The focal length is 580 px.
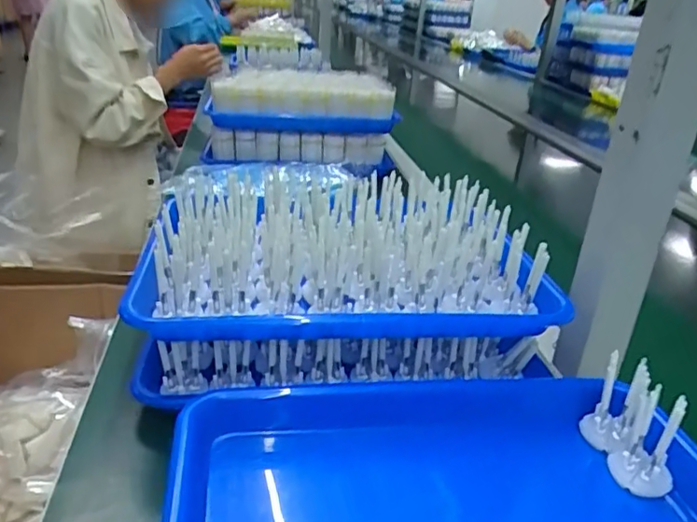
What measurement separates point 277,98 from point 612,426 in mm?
735

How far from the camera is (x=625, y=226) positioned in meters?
0.452

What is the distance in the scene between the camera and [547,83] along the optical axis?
2.095m

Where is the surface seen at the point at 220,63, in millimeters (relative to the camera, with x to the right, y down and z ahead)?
(-306, -472, 1385)

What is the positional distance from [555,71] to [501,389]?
1.950 meters

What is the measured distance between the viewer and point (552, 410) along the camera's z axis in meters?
0.421

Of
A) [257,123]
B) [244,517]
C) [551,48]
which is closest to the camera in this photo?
[244,517]

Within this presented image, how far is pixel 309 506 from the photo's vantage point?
1.357 ft

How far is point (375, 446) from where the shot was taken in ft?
1.340

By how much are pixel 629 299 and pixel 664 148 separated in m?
0.127

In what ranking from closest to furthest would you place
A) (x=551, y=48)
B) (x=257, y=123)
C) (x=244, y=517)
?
(x=244, y=517)
(x=257, y=123)
(x=551, y=48)

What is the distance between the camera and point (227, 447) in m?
0.379

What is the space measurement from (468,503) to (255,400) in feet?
0.579

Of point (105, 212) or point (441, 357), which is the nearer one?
point (441, 357)

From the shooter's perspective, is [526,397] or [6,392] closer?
[526,397]

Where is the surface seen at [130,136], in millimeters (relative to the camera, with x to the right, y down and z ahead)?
(-433, -247, 1149)

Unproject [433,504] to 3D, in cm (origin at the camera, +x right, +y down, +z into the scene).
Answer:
(6.2, 17.9, 42.4)

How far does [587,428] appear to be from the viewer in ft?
1.355

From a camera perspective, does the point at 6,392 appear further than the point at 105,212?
No

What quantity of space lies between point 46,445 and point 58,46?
89.8 centimetres

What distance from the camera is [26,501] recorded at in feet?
1.957

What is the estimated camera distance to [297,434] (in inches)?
15.48

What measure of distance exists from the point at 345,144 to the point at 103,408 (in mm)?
639
